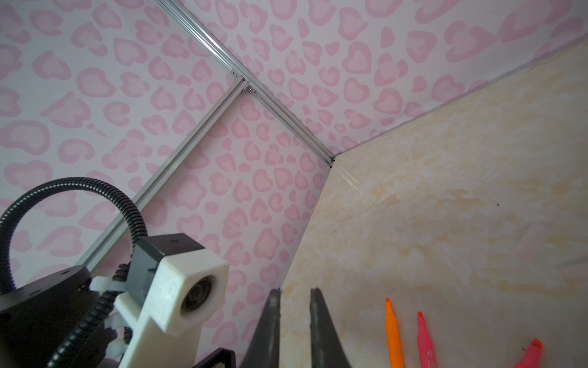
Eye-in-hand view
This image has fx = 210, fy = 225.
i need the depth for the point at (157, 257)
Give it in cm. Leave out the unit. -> 10.3
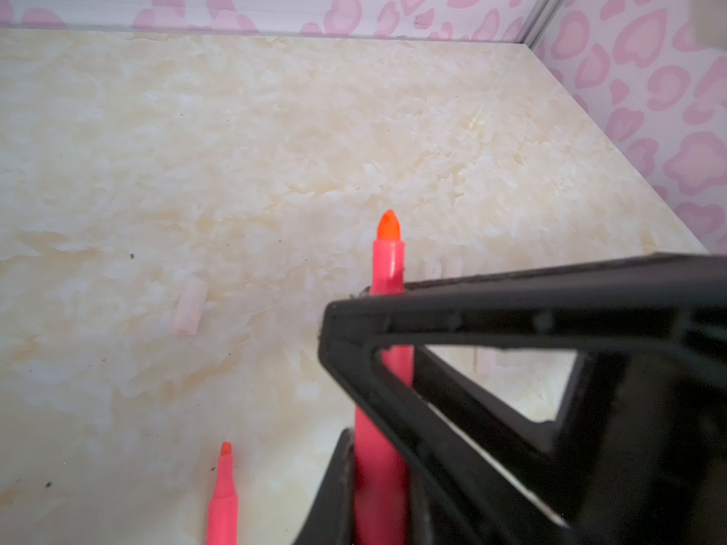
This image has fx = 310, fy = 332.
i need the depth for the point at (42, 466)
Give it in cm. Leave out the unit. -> 17.2
